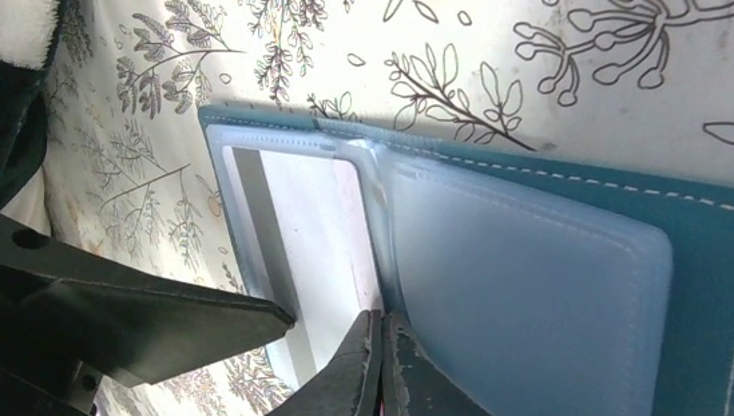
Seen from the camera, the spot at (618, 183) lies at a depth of 91 millimeters.
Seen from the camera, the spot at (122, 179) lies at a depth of 289 millimeters.
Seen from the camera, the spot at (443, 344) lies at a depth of 136 millimeters.
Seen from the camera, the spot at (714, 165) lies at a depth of 81 millimeters.
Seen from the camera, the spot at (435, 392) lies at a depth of 88 millimeters.
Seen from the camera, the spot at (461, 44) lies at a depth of 107 millimeters.
